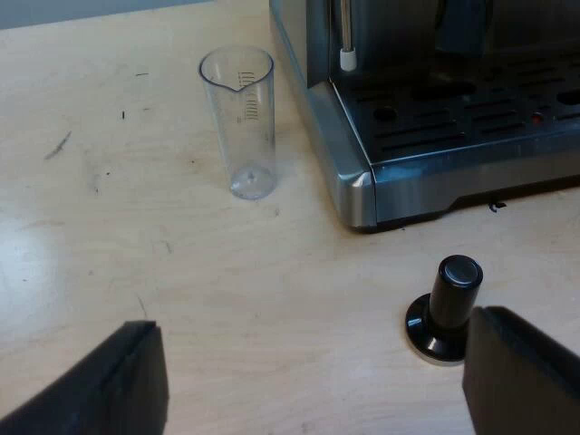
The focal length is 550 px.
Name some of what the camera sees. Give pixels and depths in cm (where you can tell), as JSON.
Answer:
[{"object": "black-knobbed tamper", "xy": [446, 308], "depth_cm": 32.9}, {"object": "clear measuring glass", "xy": [242, 122]}]

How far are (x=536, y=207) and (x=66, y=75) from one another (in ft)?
1.55

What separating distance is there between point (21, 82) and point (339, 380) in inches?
17.95

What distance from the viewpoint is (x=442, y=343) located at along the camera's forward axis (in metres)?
0.35

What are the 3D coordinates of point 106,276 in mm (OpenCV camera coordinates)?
(-139, 33, 402)

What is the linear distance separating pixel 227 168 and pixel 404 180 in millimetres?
139

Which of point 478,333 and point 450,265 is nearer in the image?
point 478,333

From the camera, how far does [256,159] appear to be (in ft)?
1.38

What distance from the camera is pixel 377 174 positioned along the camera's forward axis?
0.39m

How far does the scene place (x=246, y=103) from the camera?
37.5 cm

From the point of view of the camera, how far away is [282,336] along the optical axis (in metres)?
0.37

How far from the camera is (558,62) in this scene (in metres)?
0.47

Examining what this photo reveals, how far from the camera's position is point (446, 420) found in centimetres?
32.7

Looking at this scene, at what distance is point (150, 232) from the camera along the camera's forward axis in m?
0.43

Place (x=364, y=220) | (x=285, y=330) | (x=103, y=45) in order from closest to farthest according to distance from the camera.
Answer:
(x=285, y=330) < (x=364, y=220) < (x=103, y=45)

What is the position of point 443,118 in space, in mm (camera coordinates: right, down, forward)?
(113, -87, 426)

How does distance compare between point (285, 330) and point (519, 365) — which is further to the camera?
point (285, 330)

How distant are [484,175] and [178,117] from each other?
28.5 cm
